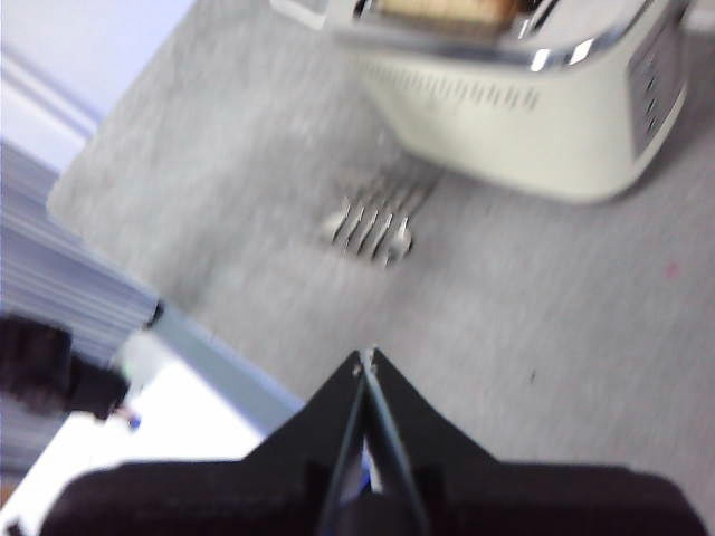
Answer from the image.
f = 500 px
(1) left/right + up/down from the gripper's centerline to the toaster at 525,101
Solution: Shift 10.3 centimetres right and 5.3 centimetres up.
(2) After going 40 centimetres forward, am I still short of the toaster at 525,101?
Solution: No
